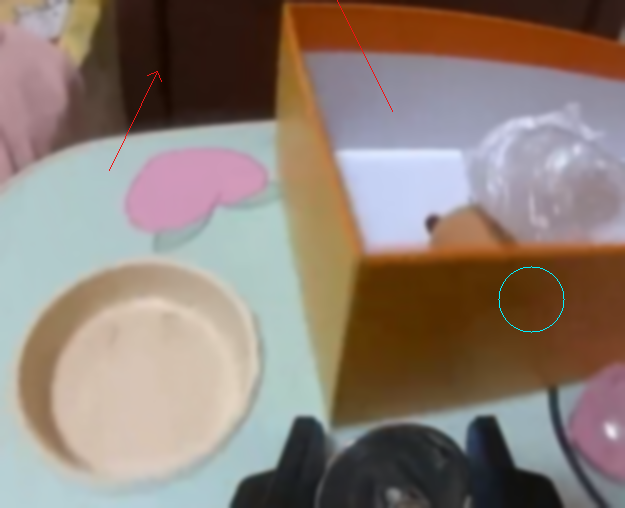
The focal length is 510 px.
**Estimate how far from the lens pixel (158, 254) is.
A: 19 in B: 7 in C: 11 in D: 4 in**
B: 7 in

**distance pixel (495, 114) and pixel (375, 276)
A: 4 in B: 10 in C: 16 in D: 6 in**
D: 6 in

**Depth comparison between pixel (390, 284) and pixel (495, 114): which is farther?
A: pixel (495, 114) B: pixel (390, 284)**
A: pixel (495, 114)

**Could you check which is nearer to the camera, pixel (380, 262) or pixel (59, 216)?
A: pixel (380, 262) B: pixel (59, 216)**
A: pixel (380, 262)

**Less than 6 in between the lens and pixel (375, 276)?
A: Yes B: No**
A: Yes

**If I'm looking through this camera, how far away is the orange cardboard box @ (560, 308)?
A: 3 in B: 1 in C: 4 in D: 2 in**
C: 4 in

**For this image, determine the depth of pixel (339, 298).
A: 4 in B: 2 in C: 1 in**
A: 4 in

